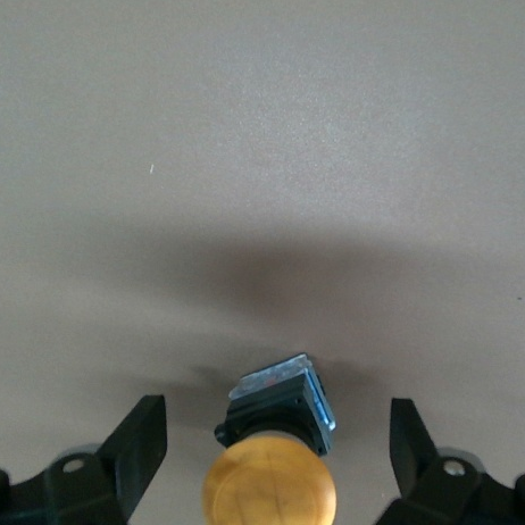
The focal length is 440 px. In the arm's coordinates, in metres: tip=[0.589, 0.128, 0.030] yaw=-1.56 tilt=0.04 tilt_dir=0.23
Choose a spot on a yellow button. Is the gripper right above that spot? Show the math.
Yellow button: pixel (271, 480)
Spot straight below the gripper: (281, 414)
Error right in the picture ≈ 0.000 m
Error up in the picture ≈ 0.003 m
Picture right, in the arm's axes = (cos(yaw), sin(yaw)) = (cos(-1.56), sin(-1.56)) = (0.011, -1.000)
Picture up, in the arm's axes = (-sin(yaw), cos(yaw)) = (1.000, 0.011)
Move = error right * picture right + error up * picture up = 0.000 * (0.011, -1.000) + 0.003 * (1.000, 0.011) = (0.003, 0.000) m
New position = tip + move = (0.589, 0.128) + (0.003, 0.000) = (0.592, 0.128) m
Distance to move = sqrt(0.003^2 + 0.000^2) = 0.003 m
Lined up (within 0.02 m)? 0.003 < 0.02, so yes
